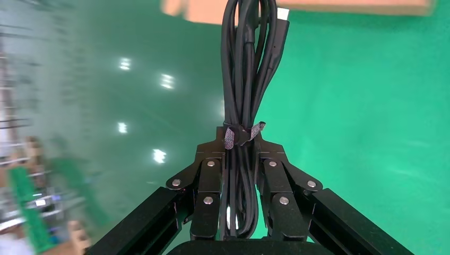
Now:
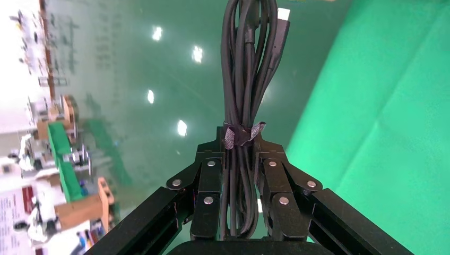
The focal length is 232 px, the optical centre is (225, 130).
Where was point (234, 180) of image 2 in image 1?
moved
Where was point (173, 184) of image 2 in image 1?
on the gripper
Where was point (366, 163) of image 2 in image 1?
hidden
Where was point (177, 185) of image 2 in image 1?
on the gripper
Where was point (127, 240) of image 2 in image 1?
on the gripper
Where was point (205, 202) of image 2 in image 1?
on the gripper
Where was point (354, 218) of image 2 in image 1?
on the gripper
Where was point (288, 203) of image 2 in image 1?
on the gripper
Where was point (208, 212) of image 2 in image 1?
on the gripper
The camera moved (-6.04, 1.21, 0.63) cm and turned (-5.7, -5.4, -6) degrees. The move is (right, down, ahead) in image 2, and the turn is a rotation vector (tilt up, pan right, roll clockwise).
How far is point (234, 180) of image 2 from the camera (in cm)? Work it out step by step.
Match in image 1: it moved, so can't triangulate
Depth by eye: about 15.1 cm
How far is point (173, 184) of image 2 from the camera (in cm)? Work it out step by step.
Match in image 1: it moves with the camera, so can't triangulate
Depth by eye: about 10.8 cm
